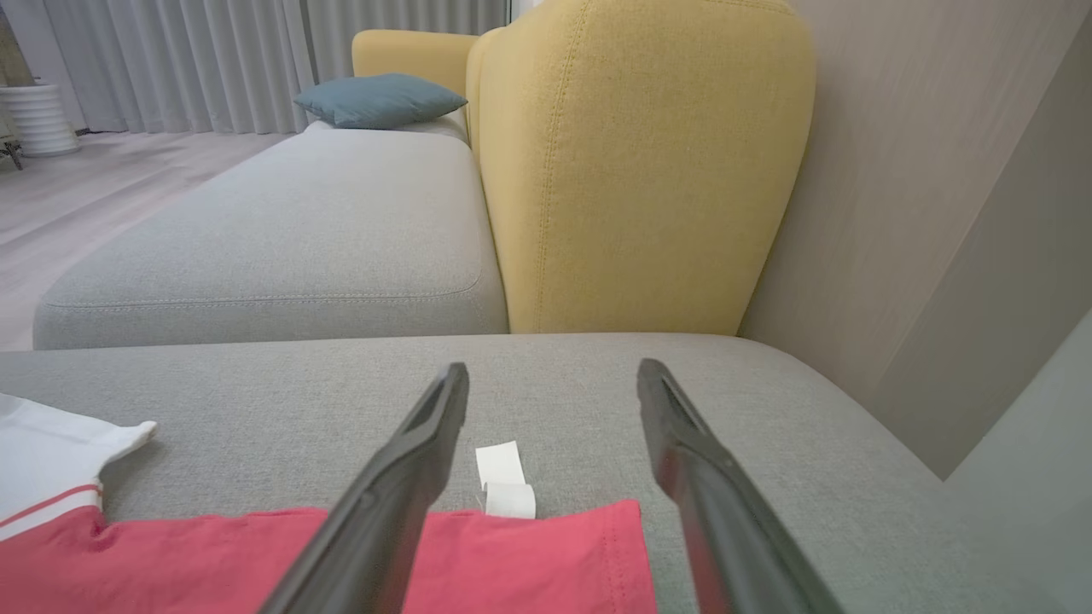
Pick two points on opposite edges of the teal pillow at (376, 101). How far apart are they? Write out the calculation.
Actual size ≈ 52.9 cm
Opposite edges: (305, 109), (456, 93)
Size in the image = √((456 − 305)² + (109 − 93)²) = 152 px
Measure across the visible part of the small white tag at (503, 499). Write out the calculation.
Actual size ≈ 2.6 cm
Opposite edges: (486, 499), (535, 501)
Size in the image = √((535 − 486)² + (501 − 499)²) = 49 px
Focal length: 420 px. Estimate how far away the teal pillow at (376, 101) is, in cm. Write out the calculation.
Depth = focal length × actual size / size in the image = 420 × 52.9 / 152 = 146.2 cm
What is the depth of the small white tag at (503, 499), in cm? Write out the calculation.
Depth = focal length × actual size / size in the image = 420 × 2.6 / 49 = 22.3 cm
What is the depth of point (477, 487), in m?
0.234
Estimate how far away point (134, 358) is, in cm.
32.4
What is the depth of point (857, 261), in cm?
41.8
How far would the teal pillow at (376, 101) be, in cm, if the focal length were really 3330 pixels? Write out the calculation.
Depth = focal length × actual size / size in the image = 3330 × 52.9 / 152 = 1158.9 cm
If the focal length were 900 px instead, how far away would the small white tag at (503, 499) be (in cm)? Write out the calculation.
Depth = focal length × actual size / size in the image = 900 × 2.6 / 49 = 47.8 cm
